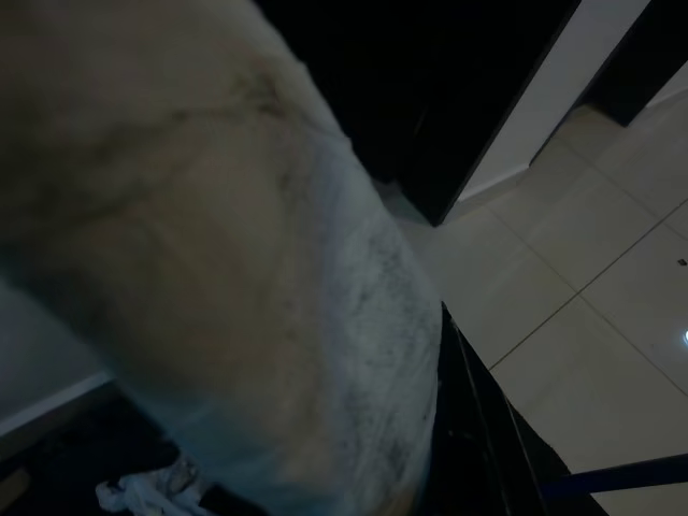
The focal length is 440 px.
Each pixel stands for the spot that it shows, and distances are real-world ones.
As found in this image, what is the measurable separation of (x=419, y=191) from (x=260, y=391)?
881 millimetres

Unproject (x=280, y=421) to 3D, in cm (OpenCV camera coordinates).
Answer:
(-0.9, 2.3, 6.2)

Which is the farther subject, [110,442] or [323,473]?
[110,442]

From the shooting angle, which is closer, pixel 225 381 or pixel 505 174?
pixel 225 381

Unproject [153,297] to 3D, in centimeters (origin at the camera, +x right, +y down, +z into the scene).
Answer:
(-2.3, 0.5, 5.3)

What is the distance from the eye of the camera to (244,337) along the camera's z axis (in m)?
0.059

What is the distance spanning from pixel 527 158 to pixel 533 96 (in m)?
0.204

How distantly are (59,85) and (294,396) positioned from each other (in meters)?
0.058

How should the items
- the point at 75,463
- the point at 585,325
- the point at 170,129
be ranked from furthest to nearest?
1. the point at 585,325
2. the point at 75,463
3. the point at 170,129

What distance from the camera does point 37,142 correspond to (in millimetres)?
65

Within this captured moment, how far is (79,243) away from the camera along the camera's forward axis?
5.0 cm

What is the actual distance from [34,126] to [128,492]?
1.880 ft

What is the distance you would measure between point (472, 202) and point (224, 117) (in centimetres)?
92.1

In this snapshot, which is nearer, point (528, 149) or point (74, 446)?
point (74, 446)

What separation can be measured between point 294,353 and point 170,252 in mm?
23

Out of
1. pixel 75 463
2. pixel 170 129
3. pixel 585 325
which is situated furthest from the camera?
pixel 585 325

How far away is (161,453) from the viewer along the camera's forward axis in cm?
52.5

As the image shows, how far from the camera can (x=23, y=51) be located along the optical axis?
0.066 m

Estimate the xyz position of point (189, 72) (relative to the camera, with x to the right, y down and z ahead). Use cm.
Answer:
(-2.1, -2.6, 6.0)

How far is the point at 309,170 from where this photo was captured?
69 millimetres

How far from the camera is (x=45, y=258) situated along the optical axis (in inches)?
2.49

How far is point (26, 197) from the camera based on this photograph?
0.064 m

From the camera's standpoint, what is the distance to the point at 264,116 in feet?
0.210
